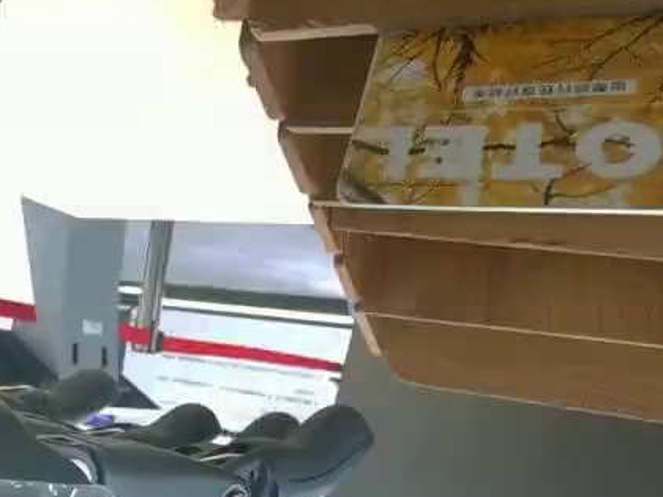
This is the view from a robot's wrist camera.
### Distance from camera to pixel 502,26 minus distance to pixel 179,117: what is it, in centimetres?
approx. -30.0 centimeters

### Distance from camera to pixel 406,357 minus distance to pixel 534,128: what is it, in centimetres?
approx. 12.5 centimeters

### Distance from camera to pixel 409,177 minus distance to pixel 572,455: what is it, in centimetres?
approx. -21.4 centimeters

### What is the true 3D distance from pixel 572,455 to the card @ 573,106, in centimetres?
approx. 24.9 centimeters

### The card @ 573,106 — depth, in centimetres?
approx. 10.2 centimeters

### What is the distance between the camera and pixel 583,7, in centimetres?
approx. 10.9 centimeters

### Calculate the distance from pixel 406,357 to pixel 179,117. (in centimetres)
approx. 25.0 centimeters

